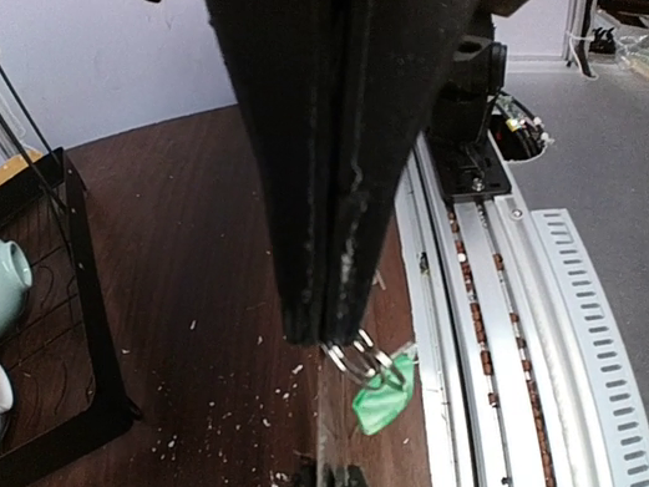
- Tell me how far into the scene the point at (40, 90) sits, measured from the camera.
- 58.7 cm
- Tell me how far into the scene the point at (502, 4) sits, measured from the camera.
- 8.7 cm
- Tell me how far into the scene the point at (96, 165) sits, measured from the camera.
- 55.3 cm
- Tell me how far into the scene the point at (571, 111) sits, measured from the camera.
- 45.3 cm
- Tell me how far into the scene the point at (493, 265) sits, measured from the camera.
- 32.9 cm
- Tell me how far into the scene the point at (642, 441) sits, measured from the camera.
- 20.8 cm
